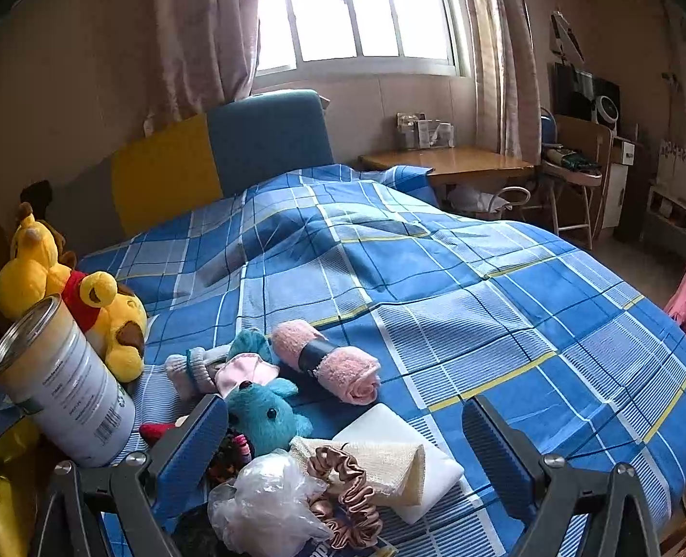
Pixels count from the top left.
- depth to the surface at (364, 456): 0.17 m.
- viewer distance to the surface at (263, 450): 0.19 m.
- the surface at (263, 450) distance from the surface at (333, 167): 0.86 m.
